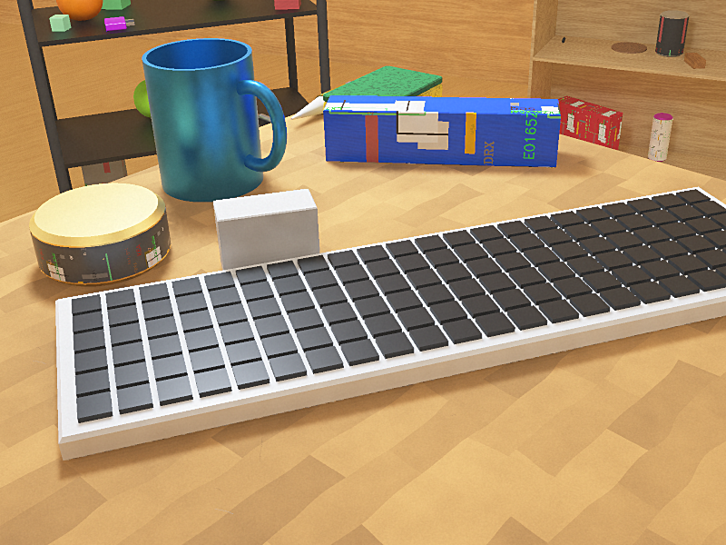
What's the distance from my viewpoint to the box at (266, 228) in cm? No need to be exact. Roughly 53 centimetres.
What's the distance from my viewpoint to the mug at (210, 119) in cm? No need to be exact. Roughly 62 centimetres.
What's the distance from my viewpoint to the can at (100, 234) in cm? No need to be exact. Roughly 53 centimetres.
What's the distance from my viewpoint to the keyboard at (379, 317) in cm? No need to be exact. Roughly 48 centimetres.
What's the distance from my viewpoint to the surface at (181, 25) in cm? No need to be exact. Roughly 153 centimetres.
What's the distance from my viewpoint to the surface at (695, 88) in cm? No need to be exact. Roughly 252 centimetres.
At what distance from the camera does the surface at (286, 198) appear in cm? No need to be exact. Roughly 55 centimetres.
